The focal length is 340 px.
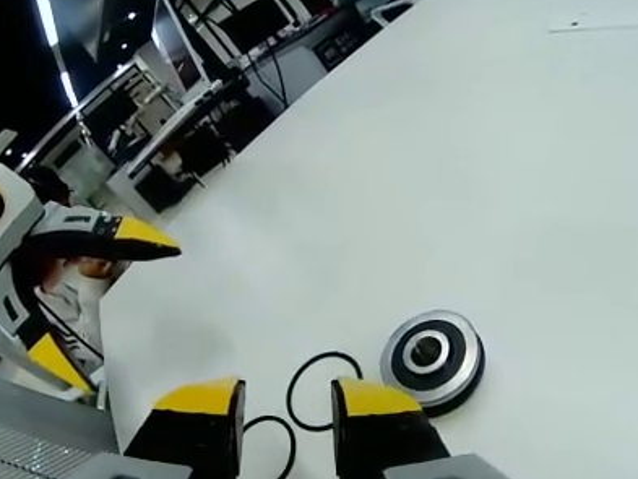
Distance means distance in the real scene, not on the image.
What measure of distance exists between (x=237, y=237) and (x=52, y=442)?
263 millimetres

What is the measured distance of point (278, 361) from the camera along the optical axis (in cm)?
19.1

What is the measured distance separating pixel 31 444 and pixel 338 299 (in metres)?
0.259

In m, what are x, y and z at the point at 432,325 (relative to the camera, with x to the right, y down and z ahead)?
(0.047, 0.035, 0.133)

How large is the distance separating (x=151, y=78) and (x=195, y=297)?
4.531 metres

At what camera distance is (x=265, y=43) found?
2.182 m

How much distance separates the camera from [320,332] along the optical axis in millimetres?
192

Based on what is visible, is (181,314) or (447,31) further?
(447,31)

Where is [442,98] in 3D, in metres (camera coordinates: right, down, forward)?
(0.126, -0.136, 0.306)

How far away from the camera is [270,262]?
27.1cm

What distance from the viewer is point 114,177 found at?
10.731ft

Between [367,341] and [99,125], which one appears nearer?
[367,341]

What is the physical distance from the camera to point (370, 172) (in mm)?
283

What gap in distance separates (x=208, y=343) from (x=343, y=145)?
237 millimetres

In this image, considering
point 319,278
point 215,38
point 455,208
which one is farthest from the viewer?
point 215,38

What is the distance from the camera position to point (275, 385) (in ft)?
0.586

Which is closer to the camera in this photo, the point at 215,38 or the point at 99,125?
the point at 99,125

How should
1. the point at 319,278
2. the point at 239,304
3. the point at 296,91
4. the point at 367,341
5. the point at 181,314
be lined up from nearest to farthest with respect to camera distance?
the point at 367,341
the point at 319,278
the point at 239,304
the point at 181,314
the point at 296,91

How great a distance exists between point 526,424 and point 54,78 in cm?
475.7

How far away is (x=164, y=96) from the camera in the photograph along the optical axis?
11.210 ft

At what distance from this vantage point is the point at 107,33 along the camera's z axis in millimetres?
616

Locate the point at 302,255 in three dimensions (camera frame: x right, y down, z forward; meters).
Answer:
(-0.012, 0.012, 0.254)

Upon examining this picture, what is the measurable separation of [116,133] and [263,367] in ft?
11.315
